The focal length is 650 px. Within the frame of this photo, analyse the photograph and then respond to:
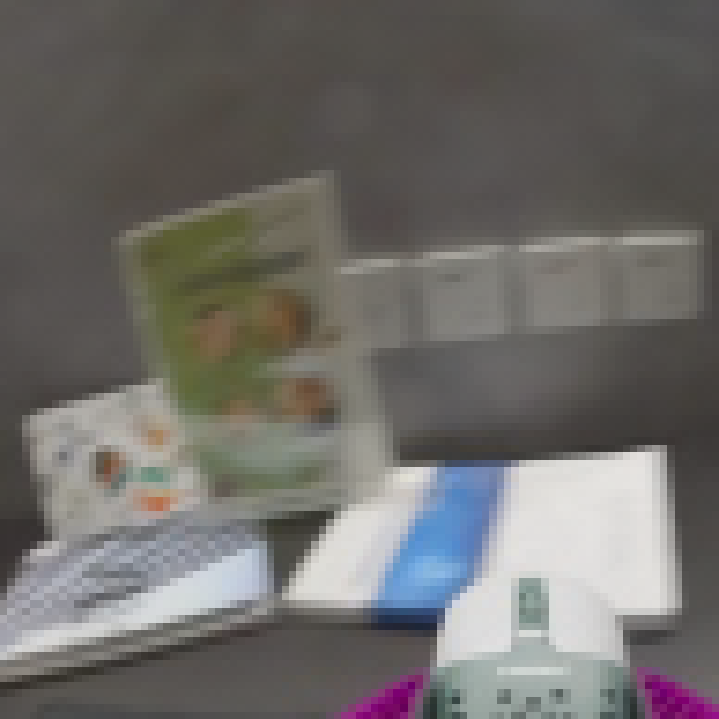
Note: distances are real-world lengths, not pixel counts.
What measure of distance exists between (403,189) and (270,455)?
29.2cm

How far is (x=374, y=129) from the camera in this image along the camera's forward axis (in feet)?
2.013

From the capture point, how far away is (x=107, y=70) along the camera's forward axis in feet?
2.040

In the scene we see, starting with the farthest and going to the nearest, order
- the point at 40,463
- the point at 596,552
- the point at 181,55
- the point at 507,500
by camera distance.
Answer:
the point at 40,463, the point at 181,55, the point at 507,500, the point at 596,552

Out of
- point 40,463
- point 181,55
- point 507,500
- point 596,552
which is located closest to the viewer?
point 596,552

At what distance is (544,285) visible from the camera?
63.4 centimetres

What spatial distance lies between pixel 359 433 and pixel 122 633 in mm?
291

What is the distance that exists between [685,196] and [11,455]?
86.9 centimetres

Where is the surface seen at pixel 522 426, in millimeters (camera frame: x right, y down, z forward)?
(174, 71, 681)

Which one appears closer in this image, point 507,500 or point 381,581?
point 381,581

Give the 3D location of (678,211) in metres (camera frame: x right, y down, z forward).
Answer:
(0.316, -0.160, 0.595)

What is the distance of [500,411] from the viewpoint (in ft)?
2.227

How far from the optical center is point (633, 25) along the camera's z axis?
0.546 meters

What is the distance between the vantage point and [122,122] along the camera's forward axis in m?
0.637

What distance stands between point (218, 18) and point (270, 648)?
0.592 meters

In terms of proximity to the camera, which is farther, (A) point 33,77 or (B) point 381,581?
(A) point 33,77

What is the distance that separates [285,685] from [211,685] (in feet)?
0.202

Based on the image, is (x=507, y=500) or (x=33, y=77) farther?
(x=33, y=77)

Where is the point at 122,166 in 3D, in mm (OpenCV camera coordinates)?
(-267, -209, 650)

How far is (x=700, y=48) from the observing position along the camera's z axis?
1.776ft

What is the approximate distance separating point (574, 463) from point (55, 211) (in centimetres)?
63.2

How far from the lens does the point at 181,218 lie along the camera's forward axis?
0.582 meters

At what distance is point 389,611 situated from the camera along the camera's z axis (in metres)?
0.463
